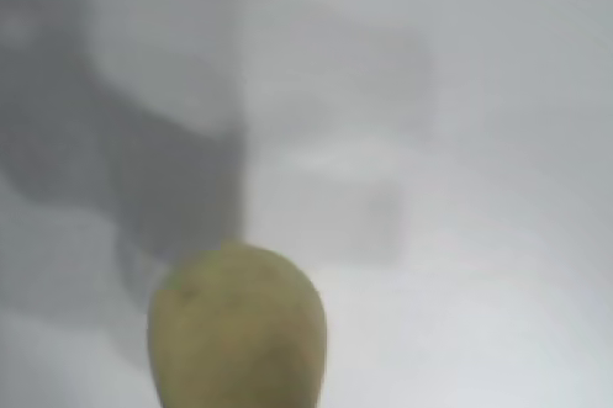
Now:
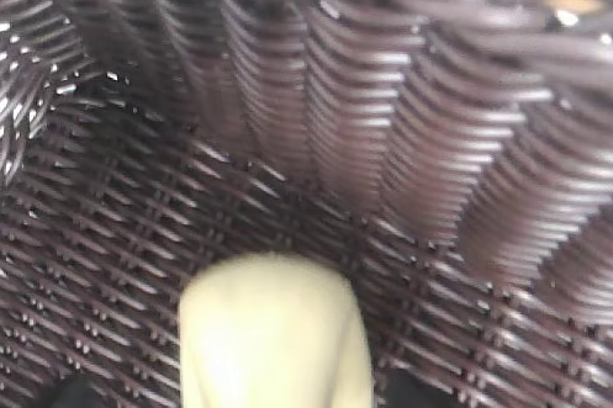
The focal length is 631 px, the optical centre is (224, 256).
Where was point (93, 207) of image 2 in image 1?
out of view
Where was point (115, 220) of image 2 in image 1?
out of view
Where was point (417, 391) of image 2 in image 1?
on the gripper
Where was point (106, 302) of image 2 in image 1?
out of view
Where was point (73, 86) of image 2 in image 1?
out of view
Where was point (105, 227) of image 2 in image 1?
out of view
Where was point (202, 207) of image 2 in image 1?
out of view
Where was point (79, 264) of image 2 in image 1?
out of view
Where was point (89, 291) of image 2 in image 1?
out of view
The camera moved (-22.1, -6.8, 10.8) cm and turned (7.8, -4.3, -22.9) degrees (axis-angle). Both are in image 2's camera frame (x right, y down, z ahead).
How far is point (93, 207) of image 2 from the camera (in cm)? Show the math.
Match in image 1: out of view, so can't triangulate
Estimated depth ~ 18.8 cm
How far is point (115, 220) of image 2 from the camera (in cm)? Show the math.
Match in image 1: out of view, so can't triangulate
Estimated depth ~ 18.7 cm
